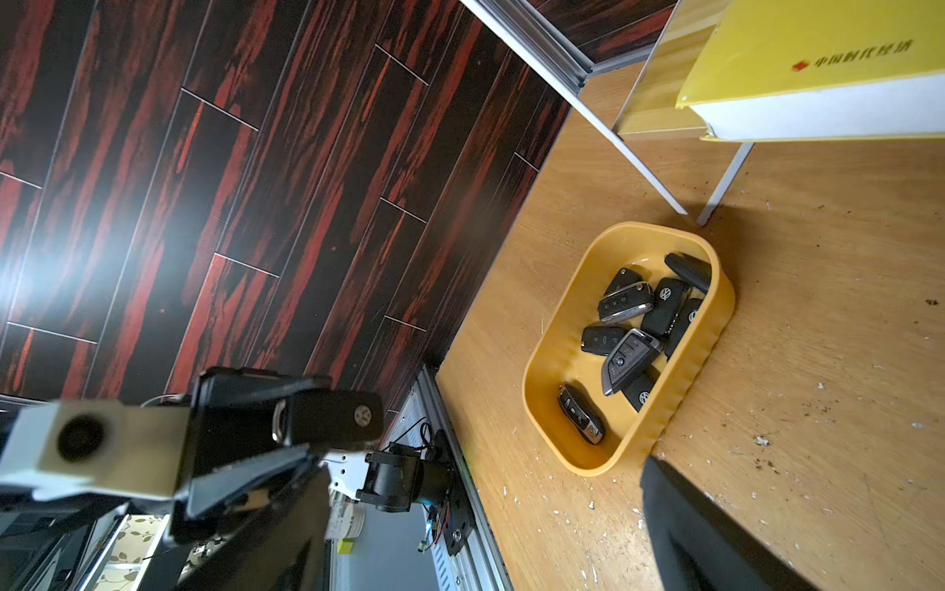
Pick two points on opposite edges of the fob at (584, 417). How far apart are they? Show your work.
True size ≈ 7.6 cm
Opposite edges: (561, 386), (601, 439)
Size in pixels = √((601 − 561)² + (439 − 386)²) = 66 px
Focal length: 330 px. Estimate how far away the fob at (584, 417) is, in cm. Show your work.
Depth = focal length × true size / size in pixels = 330 × 7.6 / 66 = 38.0 cm
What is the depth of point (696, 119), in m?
0.223
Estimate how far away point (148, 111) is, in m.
0.526
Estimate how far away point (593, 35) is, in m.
0.614
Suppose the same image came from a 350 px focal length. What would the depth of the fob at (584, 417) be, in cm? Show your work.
Depth = focal length × true size / size in pixels = 350 × 7.6 / 66 = 40.3 cm
